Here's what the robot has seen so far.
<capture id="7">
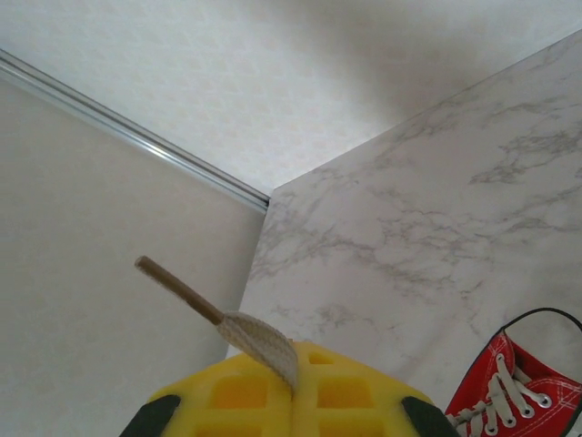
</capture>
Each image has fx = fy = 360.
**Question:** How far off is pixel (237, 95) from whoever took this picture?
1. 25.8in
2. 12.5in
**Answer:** 1.

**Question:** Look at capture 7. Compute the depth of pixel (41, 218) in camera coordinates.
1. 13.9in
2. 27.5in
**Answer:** 2.

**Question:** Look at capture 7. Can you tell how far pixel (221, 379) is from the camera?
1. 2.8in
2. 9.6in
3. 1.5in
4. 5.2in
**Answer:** 1.

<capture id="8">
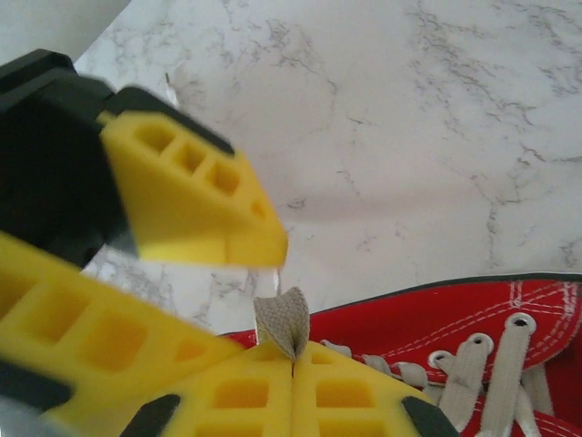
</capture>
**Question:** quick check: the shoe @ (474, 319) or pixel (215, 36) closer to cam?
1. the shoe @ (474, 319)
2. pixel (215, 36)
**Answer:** 1.

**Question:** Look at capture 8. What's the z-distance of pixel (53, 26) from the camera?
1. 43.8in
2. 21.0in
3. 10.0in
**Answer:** 2.

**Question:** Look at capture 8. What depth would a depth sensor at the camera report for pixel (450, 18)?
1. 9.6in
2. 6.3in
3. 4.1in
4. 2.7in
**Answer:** 1.

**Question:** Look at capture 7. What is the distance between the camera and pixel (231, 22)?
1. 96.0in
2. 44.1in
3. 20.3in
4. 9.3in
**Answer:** 3.

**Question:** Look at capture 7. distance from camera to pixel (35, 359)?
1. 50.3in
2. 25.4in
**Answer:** 2.

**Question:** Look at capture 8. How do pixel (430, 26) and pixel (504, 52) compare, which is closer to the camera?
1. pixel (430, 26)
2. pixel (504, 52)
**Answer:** 2.

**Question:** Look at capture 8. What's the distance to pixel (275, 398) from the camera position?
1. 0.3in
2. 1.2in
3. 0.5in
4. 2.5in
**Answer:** 4.

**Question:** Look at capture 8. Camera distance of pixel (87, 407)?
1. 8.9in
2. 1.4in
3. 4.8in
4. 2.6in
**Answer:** 4.

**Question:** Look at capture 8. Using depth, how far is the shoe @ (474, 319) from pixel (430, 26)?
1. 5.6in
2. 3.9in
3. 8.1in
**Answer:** 3.

